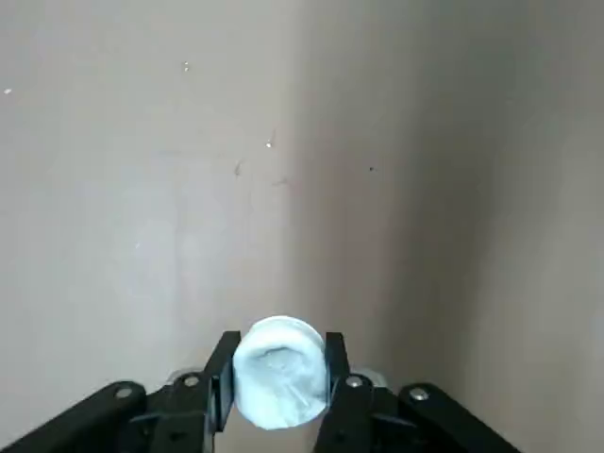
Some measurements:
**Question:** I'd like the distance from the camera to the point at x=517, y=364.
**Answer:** 38.1 centimeters

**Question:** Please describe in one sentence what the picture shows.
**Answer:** A black two-fingered gripper holds a rounded, whitish object in front of a plain, shiny greyish surface marked with a few small specks.

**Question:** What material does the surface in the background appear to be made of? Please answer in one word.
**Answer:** Metal

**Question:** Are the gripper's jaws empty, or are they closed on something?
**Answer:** Closed on an object

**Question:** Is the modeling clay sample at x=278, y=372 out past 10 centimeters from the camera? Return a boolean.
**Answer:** True

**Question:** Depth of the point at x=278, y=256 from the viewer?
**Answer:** 35.5 centimeters

